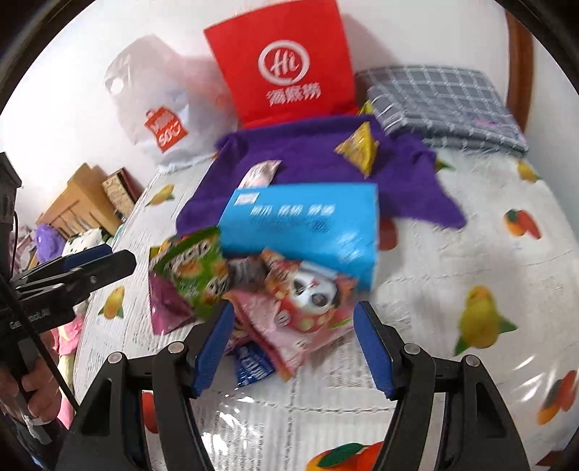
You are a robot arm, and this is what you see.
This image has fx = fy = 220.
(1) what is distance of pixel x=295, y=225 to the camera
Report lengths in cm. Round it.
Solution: roughly 19 centimetres
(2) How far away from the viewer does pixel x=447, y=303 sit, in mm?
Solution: roughly 171 millimetres
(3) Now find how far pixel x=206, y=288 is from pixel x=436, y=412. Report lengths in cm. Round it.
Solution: roughly 23 centimetres
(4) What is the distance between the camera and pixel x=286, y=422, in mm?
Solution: roughly 147 millimetres
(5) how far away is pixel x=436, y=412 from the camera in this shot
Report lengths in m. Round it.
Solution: roughly 0.12 metres
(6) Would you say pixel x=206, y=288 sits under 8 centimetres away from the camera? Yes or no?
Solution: no
